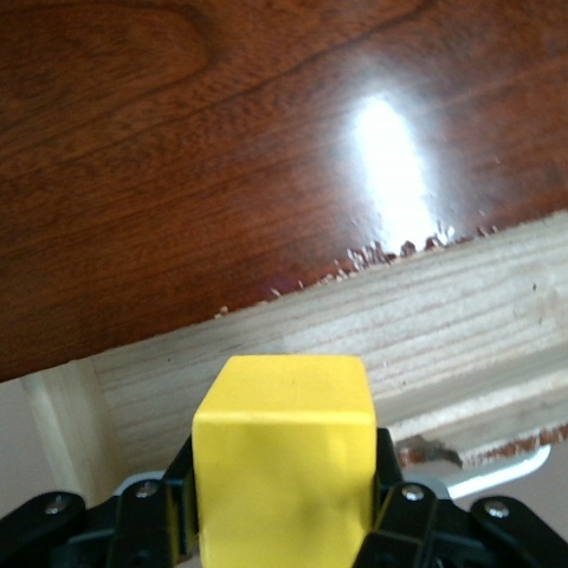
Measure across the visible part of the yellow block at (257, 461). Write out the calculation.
Physical span ≈ 4.9 cm
Edge pixels: (194, 461), (374, 461)
Apparent span = 374 - 194 = 180 px
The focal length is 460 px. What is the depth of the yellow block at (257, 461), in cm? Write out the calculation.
Distance = focal length * physical span / apparent span = 460 * 4.9 / 180 = 12.5 cm
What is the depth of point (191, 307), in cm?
17.9
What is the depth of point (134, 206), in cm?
17.7
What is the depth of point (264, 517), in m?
0.12
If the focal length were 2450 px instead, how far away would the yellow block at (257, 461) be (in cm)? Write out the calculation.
Distance = focal length * physical span / apparent span = 2450 * 4.9 / 180 = 66.7 cm
